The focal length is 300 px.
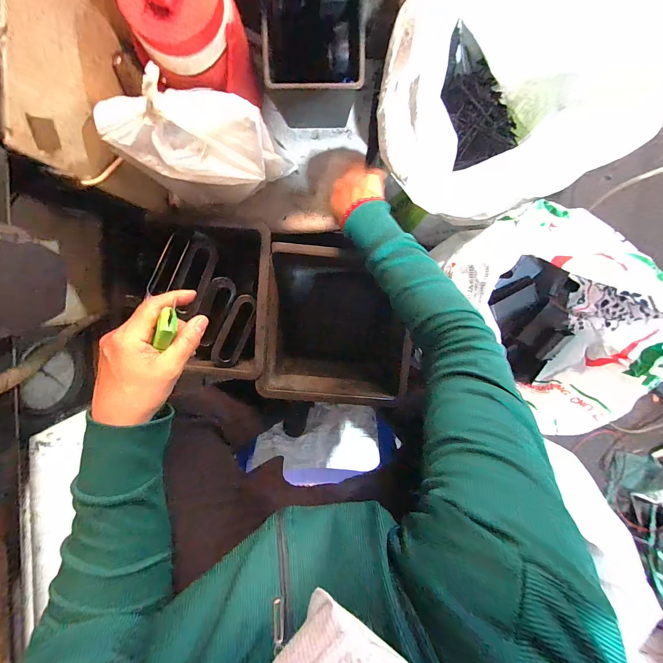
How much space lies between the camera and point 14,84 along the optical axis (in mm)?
268

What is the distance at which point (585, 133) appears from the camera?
18.36 inches

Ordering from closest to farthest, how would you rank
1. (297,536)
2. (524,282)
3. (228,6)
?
(297,536) → (228,6) → (524,282)

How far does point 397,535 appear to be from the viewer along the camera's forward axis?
211 mm

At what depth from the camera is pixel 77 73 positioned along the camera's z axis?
32.8 cm

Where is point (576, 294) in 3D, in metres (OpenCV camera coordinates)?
(0.556, -0.085, 0.678)

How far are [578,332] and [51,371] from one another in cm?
98.3

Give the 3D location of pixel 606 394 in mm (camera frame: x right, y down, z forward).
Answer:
(461, 106, 501)

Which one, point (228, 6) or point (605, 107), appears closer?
point (228, 6)

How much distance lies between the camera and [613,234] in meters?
0.426

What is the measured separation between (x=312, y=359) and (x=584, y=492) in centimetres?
57.5

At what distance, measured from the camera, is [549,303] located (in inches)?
24.60

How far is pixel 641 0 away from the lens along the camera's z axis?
36.0cm

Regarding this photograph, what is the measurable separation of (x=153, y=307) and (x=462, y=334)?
0.312 meters

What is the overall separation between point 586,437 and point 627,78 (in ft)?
3.748

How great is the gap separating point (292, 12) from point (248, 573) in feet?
2.087

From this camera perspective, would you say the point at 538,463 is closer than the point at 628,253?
Yes

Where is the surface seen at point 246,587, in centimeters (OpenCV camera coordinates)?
(-6.5, 19.5, 22.7)

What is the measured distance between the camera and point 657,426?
3.513ft

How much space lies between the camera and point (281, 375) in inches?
22.81

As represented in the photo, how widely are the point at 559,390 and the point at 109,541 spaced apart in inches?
26.74

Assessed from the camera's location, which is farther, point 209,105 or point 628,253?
point 628,253

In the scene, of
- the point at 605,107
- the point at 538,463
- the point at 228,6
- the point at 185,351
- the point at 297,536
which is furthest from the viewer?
the point at 605,107
